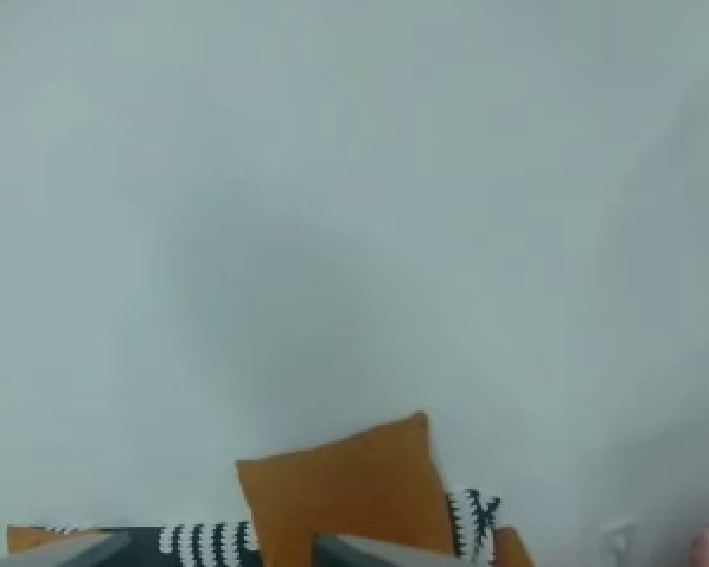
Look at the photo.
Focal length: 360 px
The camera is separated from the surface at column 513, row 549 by 62.9 centimeters.
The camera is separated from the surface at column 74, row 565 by 4.5 centimeters.
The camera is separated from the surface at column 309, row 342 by 65.1 centimeters.
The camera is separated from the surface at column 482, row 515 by 62.6 centimeters.
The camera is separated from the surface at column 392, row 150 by 62.4 centimeters.
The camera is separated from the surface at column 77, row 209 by 64.2 centimeters.
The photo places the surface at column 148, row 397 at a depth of 66.6 centimeters.
